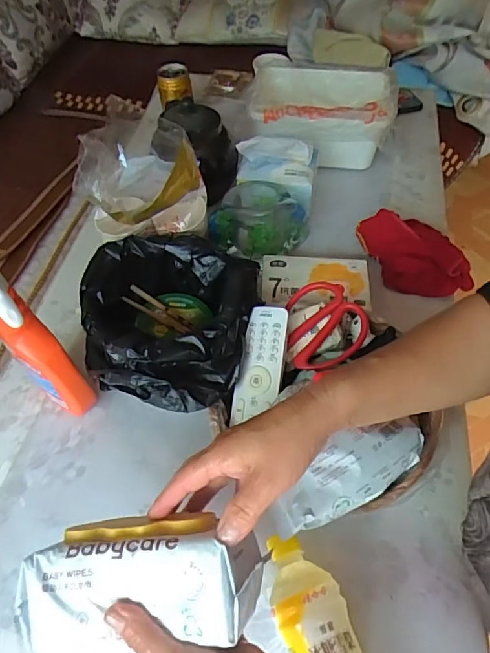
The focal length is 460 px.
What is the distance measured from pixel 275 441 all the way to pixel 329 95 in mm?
763

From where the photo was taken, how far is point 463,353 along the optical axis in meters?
0.36

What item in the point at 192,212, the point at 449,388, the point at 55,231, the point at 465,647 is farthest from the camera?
the point at 55,231

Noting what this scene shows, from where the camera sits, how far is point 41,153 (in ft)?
4.92

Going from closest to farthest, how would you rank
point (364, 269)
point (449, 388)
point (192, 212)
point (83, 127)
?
point (449, 388), point (192, 212), point (364, 269), point (83, 127)

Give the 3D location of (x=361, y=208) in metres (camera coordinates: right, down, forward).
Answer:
(0.195, -0.199, 0.773)

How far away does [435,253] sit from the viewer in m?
0.65

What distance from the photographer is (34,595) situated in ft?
1.05

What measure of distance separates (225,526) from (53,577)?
0.13m

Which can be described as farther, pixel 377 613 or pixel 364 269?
pixel 364 269

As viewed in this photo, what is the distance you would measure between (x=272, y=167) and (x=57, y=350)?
0.43 metres

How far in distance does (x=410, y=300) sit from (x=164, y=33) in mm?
1494

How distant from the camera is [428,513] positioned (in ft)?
1.64

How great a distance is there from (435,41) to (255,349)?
158.8cm

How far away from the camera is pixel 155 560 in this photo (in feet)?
1.02

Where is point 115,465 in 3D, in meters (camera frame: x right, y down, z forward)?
(-0.152, 0.162, 0.537)

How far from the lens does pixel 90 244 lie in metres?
0.66

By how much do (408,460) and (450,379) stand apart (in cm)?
12.8

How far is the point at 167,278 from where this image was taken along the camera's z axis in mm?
586

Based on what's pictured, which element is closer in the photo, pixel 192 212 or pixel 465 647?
pixel 465 647

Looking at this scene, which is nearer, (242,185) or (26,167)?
(242,185)

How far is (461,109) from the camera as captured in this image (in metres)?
1.52

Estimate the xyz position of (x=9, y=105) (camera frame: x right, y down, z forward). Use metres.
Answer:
(-0.741, -0.694, 1.445)
